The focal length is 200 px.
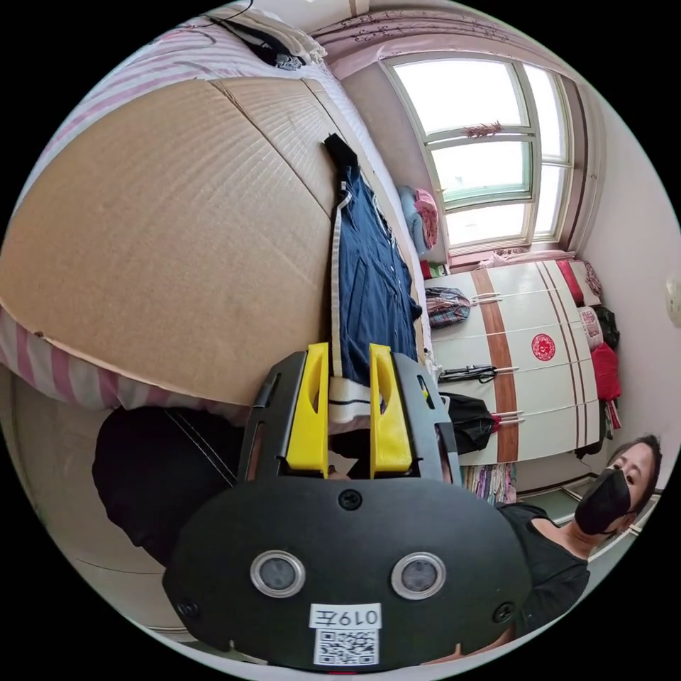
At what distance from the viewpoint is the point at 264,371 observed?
13.9 centimetres

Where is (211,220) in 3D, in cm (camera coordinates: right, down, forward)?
(-9.0, -8.4, 10.1)

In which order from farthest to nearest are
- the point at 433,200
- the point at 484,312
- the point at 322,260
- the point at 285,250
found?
1. the point at 484,312
2. the point at 433,200
3. the point at 322,260
4. the point at 285,250

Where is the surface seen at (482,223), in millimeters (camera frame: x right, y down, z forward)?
(2081, -1827, 2231)

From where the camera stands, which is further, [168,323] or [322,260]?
[322,260]

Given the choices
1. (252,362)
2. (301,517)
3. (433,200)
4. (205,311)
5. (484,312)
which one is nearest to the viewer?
(301,517)

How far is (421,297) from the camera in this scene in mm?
1398

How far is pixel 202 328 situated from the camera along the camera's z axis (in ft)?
0.33

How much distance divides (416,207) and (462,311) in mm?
1316

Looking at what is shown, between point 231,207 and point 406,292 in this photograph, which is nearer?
point 231,207

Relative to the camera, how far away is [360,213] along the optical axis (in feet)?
1.27

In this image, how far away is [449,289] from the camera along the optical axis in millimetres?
2318

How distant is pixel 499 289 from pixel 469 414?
166.3 centimetres

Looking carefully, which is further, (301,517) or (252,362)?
(252,362)

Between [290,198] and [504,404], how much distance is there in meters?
2.50

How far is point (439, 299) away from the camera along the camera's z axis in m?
2.26

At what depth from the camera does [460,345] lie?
7.087 ft

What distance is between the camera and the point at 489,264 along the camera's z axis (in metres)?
2.28

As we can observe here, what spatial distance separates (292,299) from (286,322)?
0.02 meters

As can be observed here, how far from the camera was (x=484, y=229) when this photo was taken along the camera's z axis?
2300mm

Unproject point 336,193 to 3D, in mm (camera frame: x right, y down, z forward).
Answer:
(-13, -267, 293)

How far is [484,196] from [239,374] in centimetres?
324.0

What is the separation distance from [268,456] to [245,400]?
70 millimetres
